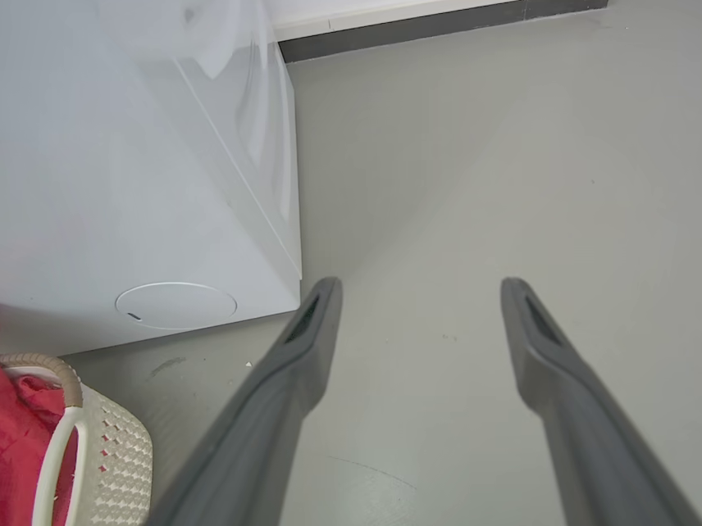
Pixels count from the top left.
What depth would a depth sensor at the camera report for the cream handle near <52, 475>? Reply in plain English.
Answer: The depth of the cream handle near <52, 475> is 0.310m.
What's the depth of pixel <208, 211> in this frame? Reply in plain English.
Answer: In camera coordinates, pixel <208, 211> has a depth of 0.347m.
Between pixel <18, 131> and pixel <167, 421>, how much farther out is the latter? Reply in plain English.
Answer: Depth-wise, pixel <167, 421> exceeds pixel <18, 131> by 0.230m.
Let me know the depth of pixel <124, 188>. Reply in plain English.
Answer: From the look of it, pixel <124, 188> is 0.316m from the camera.
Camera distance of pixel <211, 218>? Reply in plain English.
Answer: The depth at pixel <211, 218> is 0.354m.
